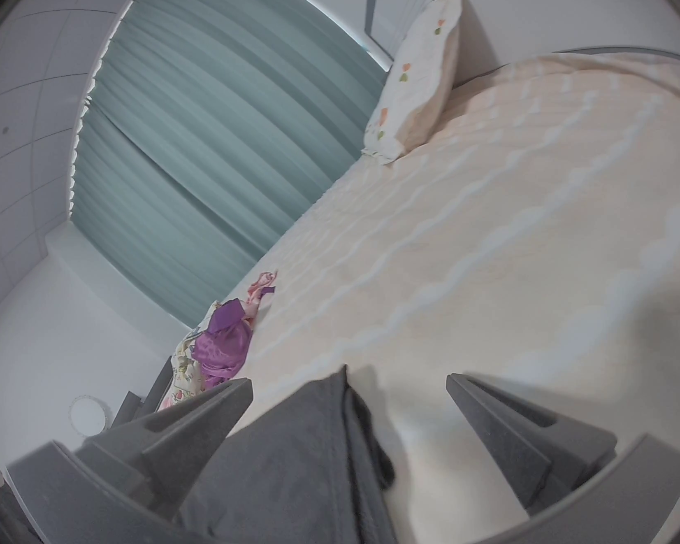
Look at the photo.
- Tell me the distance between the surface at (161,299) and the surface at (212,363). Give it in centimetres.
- 270.2 cm
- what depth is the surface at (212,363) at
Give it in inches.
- 13.0 in
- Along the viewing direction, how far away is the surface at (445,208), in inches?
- 7.4 in
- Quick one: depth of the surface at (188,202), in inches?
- 58.0 in
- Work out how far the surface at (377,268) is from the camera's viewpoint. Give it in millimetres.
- 214 mm
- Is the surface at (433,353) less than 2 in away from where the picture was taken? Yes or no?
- no
